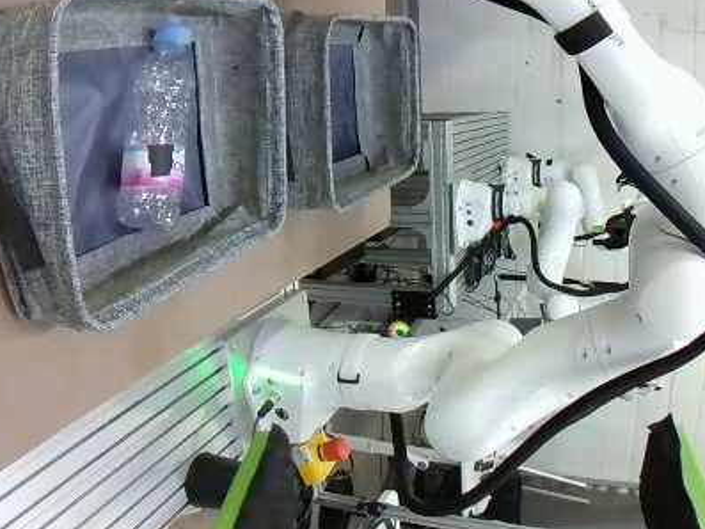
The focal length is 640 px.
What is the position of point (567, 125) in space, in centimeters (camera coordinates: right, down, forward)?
(118.3, -78.4, 339.2)

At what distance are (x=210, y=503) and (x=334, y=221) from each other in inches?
16.88

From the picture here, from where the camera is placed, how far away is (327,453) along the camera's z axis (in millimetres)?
1040

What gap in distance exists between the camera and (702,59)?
2.990 metres

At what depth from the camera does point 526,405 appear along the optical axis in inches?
29.61

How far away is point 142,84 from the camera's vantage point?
498mm

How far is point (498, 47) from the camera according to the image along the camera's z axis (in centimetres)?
346.4

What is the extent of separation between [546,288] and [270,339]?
1.108 meters

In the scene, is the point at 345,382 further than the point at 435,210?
No

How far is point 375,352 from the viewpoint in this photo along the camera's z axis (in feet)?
2.982

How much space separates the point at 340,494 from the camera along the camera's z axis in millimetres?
1197

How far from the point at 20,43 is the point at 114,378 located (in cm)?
29.4

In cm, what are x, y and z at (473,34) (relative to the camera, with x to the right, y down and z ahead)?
(67.1, -132.9, 350.7)

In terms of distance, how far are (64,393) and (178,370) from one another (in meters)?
0.360

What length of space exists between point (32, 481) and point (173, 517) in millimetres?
260

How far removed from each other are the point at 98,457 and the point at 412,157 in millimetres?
597

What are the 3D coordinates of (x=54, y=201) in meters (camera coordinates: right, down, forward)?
(-0.180, -0.038, 0.359)

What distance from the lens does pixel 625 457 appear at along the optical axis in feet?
11.655

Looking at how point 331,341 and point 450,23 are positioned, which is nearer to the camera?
point 331,341

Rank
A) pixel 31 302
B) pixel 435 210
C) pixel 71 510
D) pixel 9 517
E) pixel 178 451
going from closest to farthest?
pixel 31 302 → pixel 9 517 → pixel 71 510 → pixel 178 451 → pixel 435 210

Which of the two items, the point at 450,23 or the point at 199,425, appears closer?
the point at 199,425

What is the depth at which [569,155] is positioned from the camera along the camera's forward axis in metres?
3.426

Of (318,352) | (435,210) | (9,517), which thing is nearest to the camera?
(9,517)
